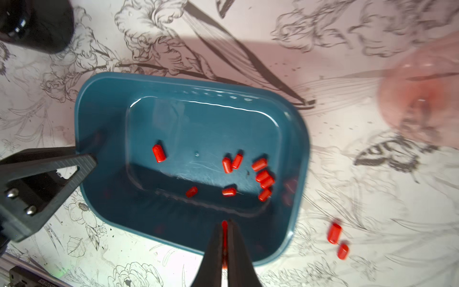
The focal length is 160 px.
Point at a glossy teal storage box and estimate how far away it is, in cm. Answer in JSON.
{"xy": [206, 120], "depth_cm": 21.2}
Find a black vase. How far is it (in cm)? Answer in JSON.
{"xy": [35, 22], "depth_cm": 20.0}
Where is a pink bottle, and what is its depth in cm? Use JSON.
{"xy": [412, 112], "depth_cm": 16.8}
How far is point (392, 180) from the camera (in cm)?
18.2
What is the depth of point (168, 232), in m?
0.19
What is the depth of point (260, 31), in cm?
18.5
